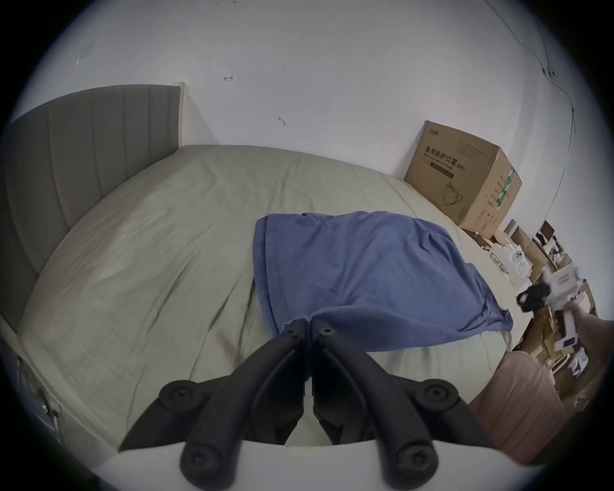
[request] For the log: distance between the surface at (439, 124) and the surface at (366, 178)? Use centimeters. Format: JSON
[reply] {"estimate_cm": 71.7}
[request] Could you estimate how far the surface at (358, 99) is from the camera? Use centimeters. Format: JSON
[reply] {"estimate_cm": 79.3}
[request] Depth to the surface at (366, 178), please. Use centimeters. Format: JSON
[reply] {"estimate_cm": 82.5}
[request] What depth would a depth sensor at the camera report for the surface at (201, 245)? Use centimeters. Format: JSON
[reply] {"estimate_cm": 27.2}
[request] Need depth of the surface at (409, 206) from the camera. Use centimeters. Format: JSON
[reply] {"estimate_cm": 68.0}
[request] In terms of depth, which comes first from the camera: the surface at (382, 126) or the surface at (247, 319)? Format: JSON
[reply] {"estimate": "surface at (247, 319)"}
